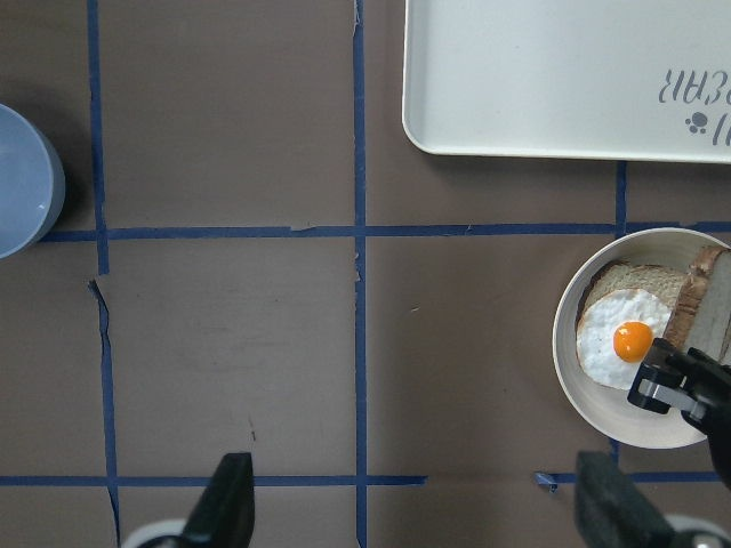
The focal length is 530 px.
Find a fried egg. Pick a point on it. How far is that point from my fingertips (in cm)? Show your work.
Where the fingertips would meet: at (409, 466), depth ≈ 16.0 cm
Fried egg: at (623, 331), depth ≈ 46.9 cm
Ahead = object depth − fingertip depth = 46.9 − 16.0 = 30.9 cm
Right of the fingertips ≈ 21.3 cm
Down from the fingertips ≈ -0.8 cm
Total distance = √(ahead² + right² + down²) = √(30.9² + 21.3² + (-0.8)²) = 37.5 cm
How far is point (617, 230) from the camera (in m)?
0.495
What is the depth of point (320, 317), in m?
0.503
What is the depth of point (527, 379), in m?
0.506
